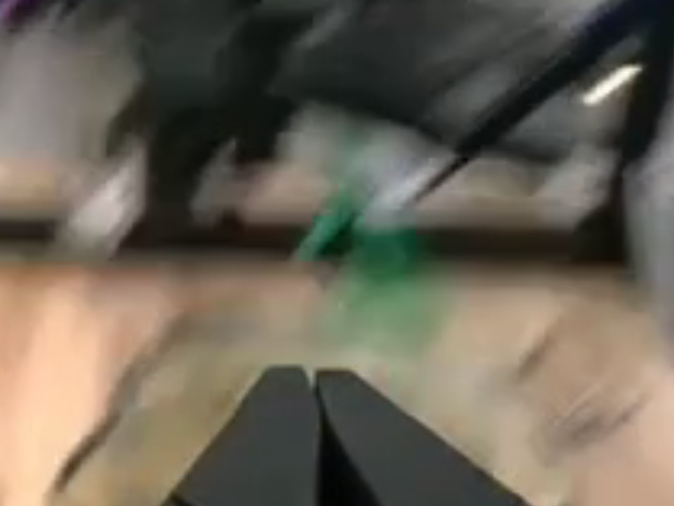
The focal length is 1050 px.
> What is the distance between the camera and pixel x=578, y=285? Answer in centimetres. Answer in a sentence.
The distance between the camera and pixel x=578, y=285 comes out to 68.5 centimetres.
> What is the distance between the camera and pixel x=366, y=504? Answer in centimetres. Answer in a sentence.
The distance between the camera and pixel x=366, y=504 comes out to 8.0 centimetres.
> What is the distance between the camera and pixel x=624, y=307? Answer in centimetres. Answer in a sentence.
The distance between the camera and pixel x=624, y=307 comes out to 67.4 centimetres.
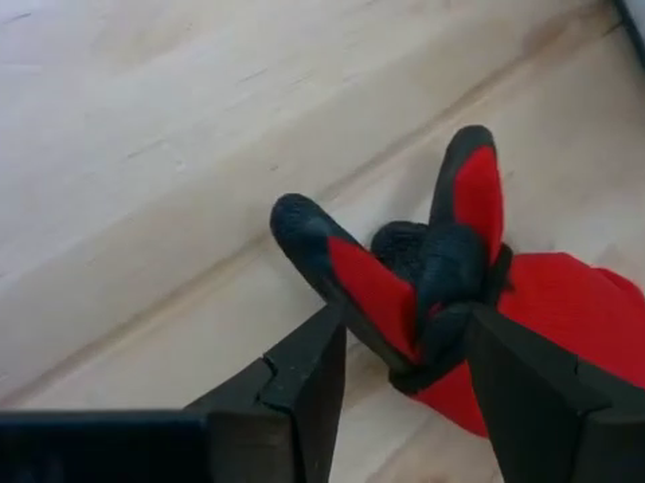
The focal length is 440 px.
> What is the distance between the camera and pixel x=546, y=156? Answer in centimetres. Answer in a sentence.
The distance between the camera and pixel x=546, y=156 comes out to 19.9 centimetres.
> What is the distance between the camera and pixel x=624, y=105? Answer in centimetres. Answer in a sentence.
The distance between the camera and pixel x=624, y=105 comes out to 21.3 centimetres.
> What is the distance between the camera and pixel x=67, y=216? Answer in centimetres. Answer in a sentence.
The distance between the camera and pixel x=67, y=216 comes out to 15.5 centimetres.
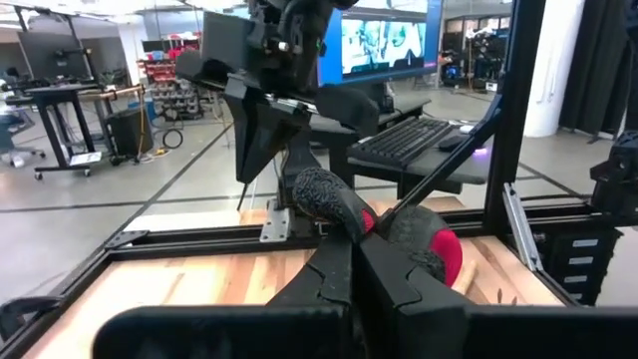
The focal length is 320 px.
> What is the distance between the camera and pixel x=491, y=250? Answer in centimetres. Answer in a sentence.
The distance between the camera and pixel x=491, y=250 comes out to 56.1 centimetres.
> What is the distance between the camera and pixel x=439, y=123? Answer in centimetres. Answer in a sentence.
The distance between the camera and pixel x=439, y=123 comes out to 107.5 centimetres.
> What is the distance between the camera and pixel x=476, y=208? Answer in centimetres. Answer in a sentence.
The distance between the camera and pixel x=476, y=208 comes out to 67.2 centimetres.
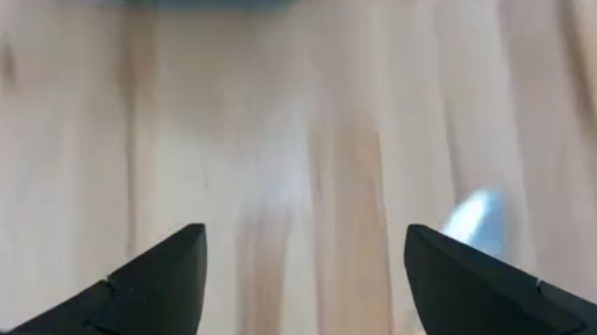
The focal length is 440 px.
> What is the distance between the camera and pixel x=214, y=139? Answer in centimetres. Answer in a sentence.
The distance between the camera and pixel x=214, y=139 comes out to 24.9 centimetres.
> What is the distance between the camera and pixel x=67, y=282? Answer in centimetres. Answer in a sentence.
The distance between the camera and pixel x=67, y=282 comes out to 22.0 centimetres.
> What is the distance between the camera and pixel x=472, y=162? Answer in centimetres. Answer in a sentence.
The distance between the camera and pixel x=472, y=162 comes out to 27.7 centimetres.
